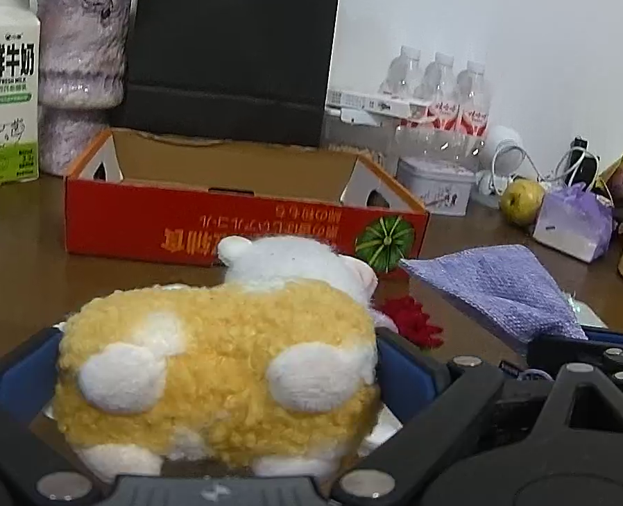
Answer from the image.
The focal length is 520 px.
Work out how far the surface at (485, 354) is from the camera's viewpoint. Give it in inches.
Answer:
15.5 in
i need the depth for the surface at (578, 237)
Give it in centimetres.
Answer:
64.5 cm
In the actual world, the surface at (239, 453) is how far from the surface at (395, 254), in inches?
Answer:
14.8 in
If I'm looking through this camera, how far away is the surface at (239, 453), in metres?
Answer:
0.117 m
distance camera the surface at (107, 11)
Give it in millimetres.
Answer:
532 mm
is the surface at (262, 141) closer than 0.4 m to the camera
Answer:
No
